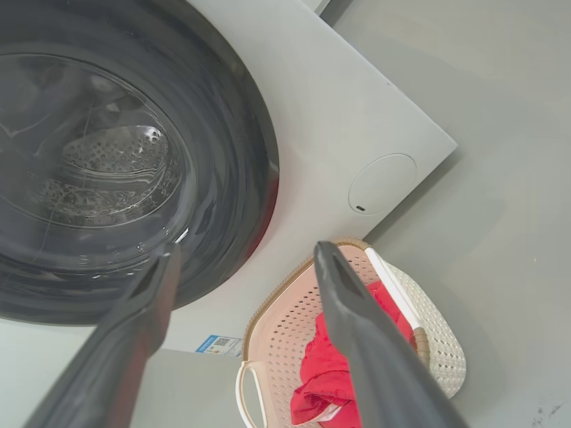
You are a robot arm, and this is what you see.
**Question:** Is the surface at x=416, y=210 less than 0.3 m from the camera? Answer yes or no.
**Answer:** no

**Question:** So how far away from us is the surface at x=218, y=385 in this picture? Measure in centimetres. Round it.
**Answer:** about 80 cm

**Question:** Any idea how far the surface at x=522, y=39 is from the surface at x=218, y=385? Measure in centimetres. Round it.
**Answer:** about 91 cm

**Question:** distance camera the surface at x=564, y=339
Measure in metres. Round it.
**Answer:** about 0.37 m

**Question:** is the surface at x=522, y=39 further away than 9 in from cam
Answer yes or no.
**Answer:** yes

